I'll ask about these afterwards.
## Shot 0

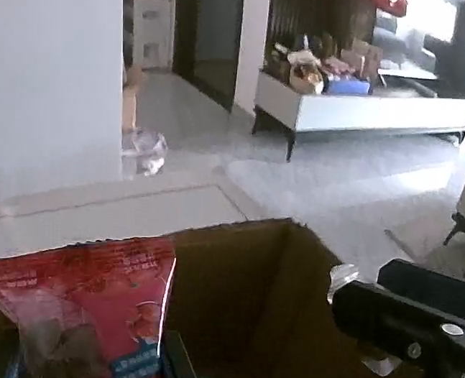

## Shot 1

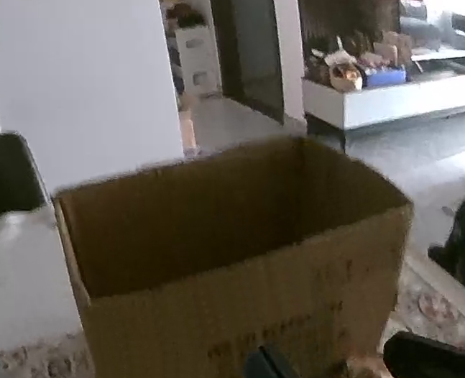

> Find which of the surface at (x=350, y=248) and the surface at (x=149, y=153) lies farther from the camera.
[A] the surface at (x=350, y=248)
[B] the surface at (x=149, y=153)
B
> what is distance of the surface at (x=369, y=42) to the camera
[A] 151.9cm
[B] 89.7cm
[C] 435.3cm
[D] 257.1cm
D
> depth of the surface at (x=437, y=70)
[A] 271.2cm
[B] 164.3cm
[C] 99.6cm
A
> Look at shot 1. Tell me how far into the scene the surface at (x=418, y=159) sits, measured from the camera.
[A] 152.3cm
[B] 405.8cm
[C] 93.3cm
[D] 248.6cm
D
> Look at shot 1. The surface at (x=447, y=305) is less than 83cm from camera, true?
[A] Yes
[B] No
A
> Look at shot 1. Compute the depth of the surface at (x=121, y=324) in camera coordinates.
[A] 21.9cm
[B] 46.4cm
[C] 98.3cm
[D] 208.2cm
A
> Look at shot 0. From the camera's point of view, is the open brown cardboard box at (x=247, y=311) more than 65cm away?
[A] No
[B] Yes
A
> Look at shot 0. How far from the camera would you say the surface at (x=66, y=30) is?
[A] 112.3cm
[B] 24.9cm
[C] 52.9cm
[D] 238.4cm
A
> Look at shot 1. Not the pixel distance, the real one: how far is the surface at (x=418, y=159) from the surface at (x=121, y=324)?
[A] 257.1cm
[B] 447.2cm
A
